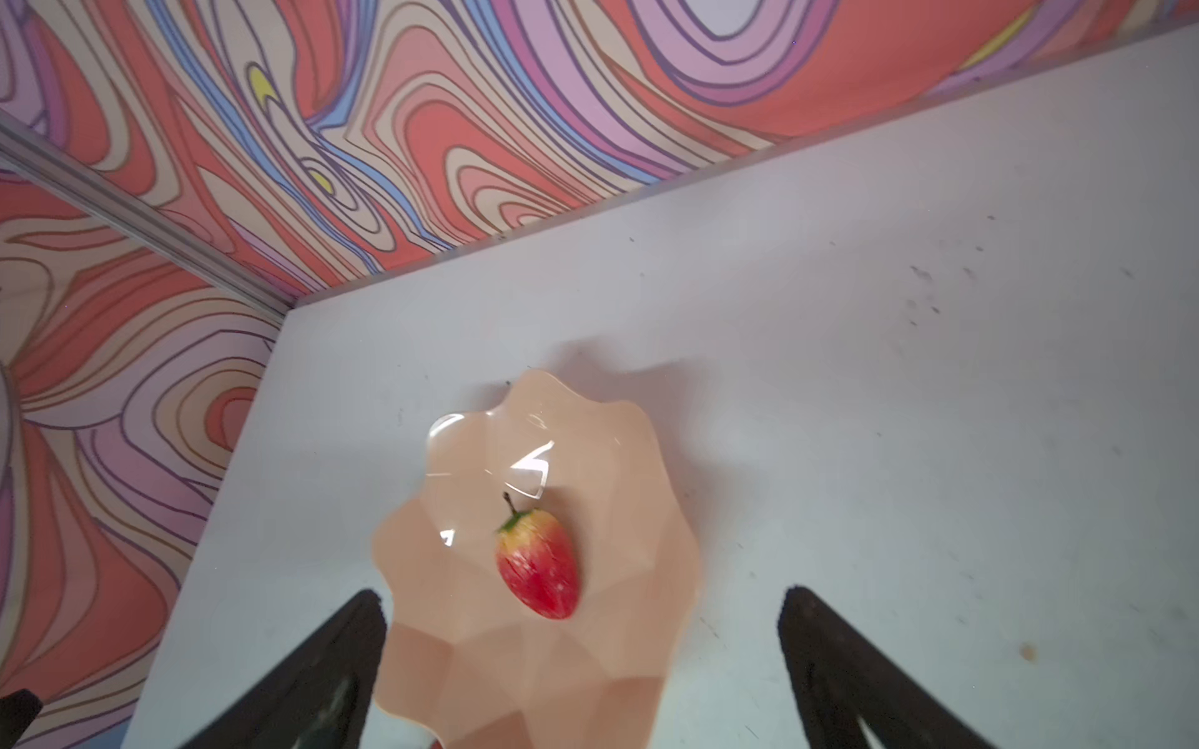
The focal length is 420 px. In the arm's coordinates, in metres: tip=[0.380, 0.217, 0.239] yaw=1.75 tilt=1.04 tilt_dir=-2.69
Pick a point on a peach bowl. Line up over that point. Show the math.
Peach bowl: at (501, 677)
Where the gripper would land: (717, 619)
Error right in the image ≈ -0.150 m
Error up in the image ≈ -0.032 m
Image right, in the arm's axes = (cos(yaw), sin(yaw)) = (cos(1.75), sin(1.75)) = (-0.178, 0.984)
Image up, in the arm's axes = (-sin(yaw), cos(yaw)) = (-0.984, -0.178)
Move = error right × image right + error up × image up = -0.150 × (-0.178, 0.984) + (-0.032) × (-0.984, -0.178) = (0.058, -0.142) m
Target = tip + move = (0.380, 0.217) + (0.058, -0.142) = (0.438, 0.075) m
Distance to move = √(0.058² + (-0.142)²) = 0.153 m
Already lined up (within 0.02 m)? 0.153 ≥ 0.02, so no
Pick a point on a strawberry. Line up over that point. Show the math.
Strawberry: at (534, 555)
Where the gripper would land: (717, 619)
Error right in the image ≈ -0.111 m
Error up in the image ≈ 0.038 m
Image right, in the arm's axes = (cos(yaw), sin(yaw)) = (cos(1.75), sin(1.75)) = (-0.178, 0.984)
Image up, in the arm's axes = (-sin(yaw), cos(yaw)) = (-0.984, -0.178)
Move = error right × image right + error up × image up = -0.111 × (-0.178, 0.984) + 0.038 × (-0.984, -0.178) = (-0.018, -0.116) m
Target = tip + move = (0.380, 0.217) + (-0.018, -0.116) = (0.362, 0.101) m
Distance to move = √((-0.018)² + (-0.116)²) = 0.117 m
Already lined up (within 0.02 m)? 0.117 ≥ 0.02, so no
